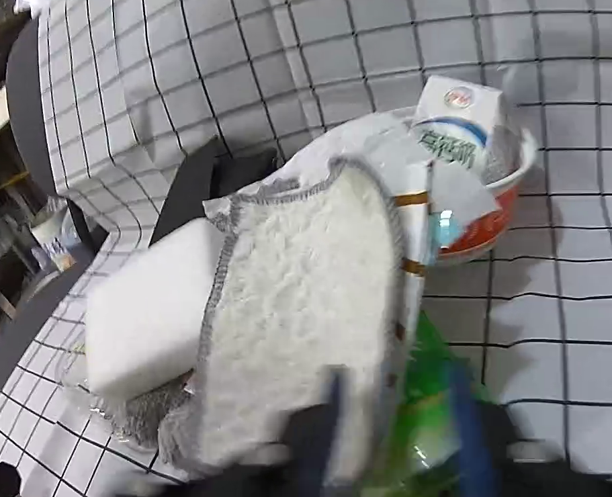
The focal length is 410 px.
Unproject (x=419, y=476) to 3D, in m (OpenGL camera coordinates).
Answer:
(0.035, -0.077, -0.120)

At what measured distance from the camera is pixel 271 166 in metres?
0.355

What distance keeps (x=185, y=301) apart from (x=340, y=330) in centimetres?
10.4

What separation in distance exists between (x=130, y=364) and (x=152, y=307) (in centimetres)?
3.3

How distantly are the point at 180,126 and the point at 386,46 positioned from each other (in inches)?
8.04

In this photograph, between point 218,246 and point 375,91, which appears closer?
point 218,246

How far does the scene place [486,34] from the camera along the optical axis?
26.5 cm

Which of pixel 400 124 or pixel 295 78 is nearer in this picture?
pixel 400 124

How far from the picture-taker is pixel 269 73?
338 millimetres

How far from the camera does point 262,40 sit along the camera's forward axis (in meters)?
0.320

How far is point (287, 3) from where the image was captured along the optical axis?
0.977ft

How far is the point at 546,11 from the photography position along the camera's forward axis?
0.771 ft

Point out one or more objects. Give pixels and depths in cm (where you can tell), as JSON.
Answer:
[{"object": "green wrapper", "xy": [429, 429], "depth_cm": 12.7}, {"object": "milk carton", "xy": [456, 107], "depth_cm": 26.5}, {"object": "white foam block", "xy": [147, 308], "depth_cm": 21.4}, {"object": "red-and-white bowl", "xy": [483, 228]}, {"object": "fluffy white cloth", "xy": [301, 295], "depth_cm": 16.1}]

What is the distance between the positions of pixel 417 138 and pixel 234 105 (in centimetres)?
17.1

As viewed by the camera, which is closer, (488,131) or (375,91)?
(488,131)

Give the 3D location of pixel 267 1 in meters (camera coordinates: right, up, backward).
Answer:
(-0.041, 0.203, -0.299)

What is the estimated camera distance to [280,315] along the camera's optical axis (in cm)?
16.0

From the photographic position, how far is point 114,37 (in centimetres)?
35.7
